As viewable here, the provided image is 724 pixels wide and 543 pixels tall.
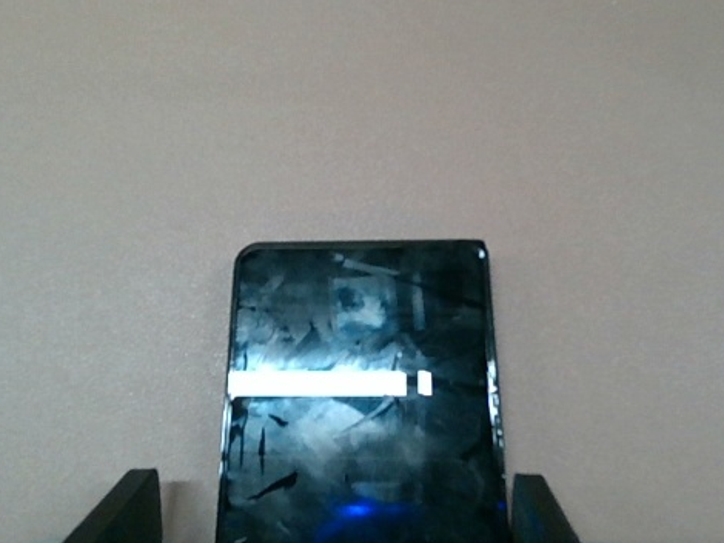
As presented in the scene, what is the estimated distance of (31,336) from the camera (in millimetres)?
176

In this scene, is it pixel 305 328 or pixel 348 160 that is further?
pixel 348 160

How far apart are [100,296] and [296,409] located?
0.232 ft

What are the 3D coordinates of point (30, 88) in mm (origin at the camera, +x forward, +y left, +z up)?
(202, 112, 62)

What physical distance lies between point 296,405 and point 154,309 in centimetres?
5.4

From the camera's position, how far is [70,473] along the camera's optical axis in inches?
6.43

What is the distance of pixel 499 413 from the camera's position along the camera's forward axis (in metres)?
0.157

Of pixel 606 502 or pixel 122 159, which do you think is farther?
pixel 122 159

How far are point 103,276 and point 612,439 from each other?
15.5 cm

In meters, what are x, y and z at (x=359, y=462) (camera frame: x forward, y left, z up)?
(0.153, 0.001, -0.049)

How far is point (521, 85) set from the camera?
7.89 inches

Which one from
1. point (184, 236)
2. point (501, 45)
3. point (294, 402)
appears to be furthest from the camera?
point (501, 45)

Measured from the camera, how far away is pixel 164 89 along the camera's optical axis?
0.202m

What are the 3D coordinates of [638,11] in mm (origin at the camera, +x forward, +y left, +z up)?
(209, -99, 93)

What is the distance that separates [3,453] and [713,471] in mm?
196

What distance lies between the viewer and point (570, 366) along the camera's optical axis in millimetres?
170

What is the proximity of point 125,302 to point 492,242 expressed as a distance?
0.112 m

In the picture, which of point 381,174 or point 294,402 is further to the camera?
point 381,174

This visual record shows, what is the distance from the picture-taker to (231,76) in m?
0.203

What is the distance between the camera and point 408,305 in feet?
0.543

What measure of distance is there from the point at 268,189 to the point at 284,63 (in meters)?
0.048

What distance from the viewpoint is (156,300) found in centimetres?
17.8

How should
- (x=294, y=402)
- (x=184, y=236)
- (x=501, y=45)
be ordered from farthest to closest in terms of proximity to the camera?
(x=501, y=45)
(x=184, y=236)
(x=294, y=402)
